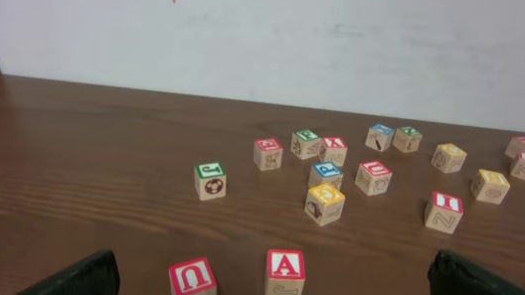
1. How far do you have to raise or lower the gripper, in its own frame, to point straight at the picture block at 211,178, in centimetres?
10.8 down
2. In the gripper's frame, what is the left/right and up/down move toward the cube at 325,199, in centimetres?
5.7 right, 12.1 down
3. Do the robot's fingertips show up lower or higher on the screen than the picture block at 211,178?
lower
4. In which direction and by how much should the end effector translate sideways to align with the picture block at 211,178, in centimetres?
6.7 left
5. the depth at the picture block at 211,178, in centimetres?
35.6
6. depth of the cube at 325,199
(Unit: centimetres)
34.3
